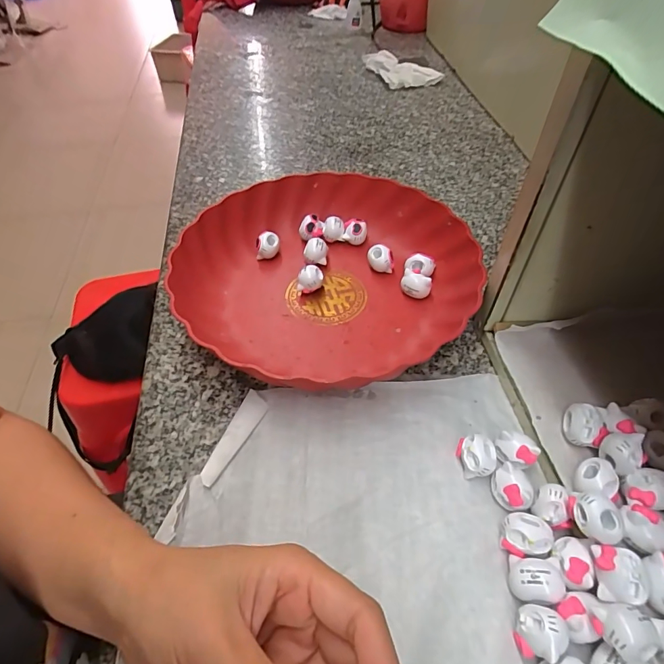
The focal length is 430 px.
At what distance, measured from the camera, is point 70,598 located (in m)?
0.20

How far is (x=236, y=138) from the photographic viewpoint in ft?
1.96

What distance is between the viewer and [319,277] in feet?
1.20

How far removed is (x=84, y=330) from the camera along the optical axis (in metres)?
0.65

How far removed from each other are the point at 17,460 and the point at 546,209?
34.5cm

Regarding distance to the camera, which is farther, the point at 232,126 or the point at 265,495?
the point at 232,126

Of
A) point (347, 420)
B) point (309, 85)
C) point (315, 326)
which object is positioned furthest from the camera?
point (309, 85)

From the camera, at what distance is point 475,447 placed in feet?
0.85

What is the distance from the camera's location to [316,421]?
0.962 feet

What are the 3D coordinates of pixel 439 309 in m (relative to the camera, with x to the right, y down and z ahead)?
(0.089, -0.019, 0.353)

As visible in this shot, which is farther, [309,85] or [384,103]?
[309,85]

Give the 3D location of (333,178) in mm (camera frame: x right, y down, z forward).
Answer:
(2, -151, 422)

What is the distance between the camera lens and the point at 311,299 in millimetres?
373

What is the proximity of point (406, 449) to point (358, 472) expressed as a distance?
36 millimetres

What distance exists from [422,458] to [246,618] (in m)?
0.15

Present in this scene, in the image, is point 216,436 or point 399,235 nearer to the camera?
point 216,436

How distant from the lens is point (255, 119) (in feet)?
2.10

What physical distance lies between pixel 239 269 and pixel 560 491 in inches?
12.16

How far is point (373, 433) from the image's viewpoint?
285 millimetres

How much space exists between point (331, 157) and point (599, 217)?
1.195 feet

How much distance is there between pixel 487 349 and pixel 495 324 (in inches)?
0.85

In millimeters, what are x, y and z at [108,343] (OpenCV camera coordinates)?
(-337, 17, 644)

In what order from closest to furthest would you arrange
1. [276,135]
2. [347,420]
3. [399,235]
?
1. [347,420]
2. [399,235]
3. [276,135]
